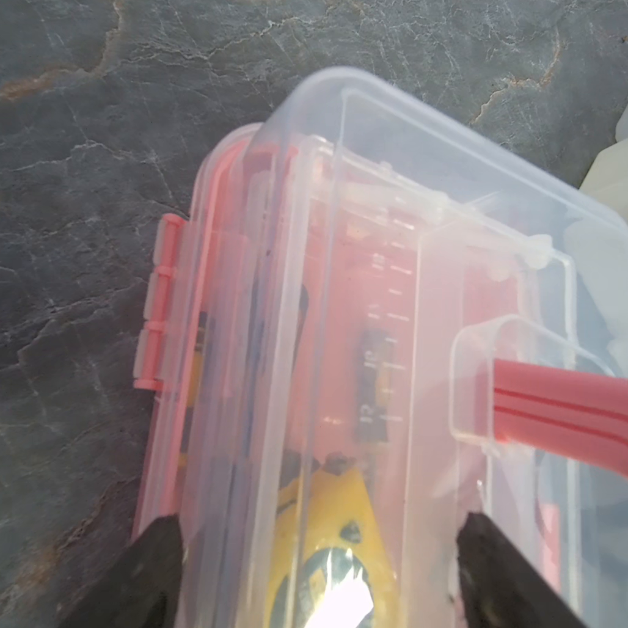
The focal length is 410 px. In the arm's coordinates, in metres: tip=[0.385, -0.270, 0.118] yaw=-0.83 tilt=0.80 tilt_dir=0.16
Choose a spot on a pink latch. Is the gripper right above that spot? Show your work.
Pink latch: at (148, 355)
Spot straight below the gripper: (195, 467)
Gap right in the image ≈ -0.026 m
Gap up in the image ≈ 0.046 m
Image right, in the arm's axes = (cos(yaw), sin(yaw)) = (cos(-0.83), sin(-0.83)) = (0.675, -0.738)
Image up, in the arm's axes = (-sin(yaw), cos(yaw)) = (0.738, 0.675)
Move = gap right × image right + gap up × image up = -0.026 × (0.675, -0.738) + 0.046 × (0.738, 0.675) = (0.016, 0.050) m
Goal = tip + move = (0.385, -0.270) + (0.016, 0.050) = (0.401, -0.220) m
Length of the move = √(0.016² + 0.050²) = 0.052 m
Lined up (within 0.02 m)? 0.052 ≥ 0.02, so no
